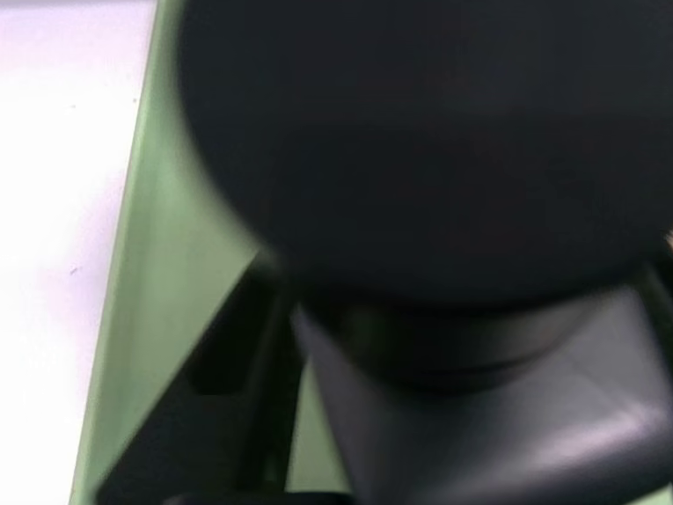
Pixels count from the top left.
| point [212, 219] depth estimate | 7.1 in |
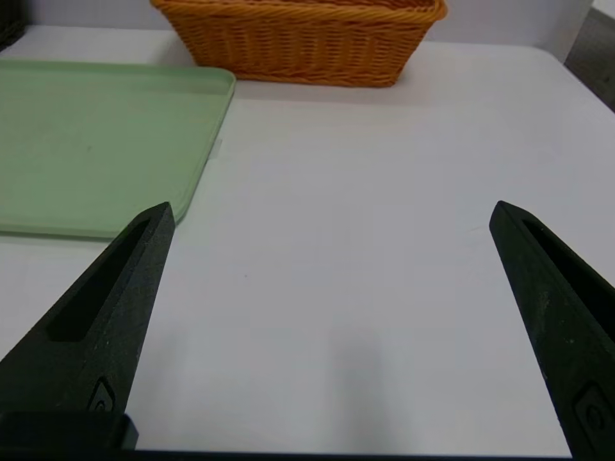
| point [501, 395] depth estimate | 8.1 in |
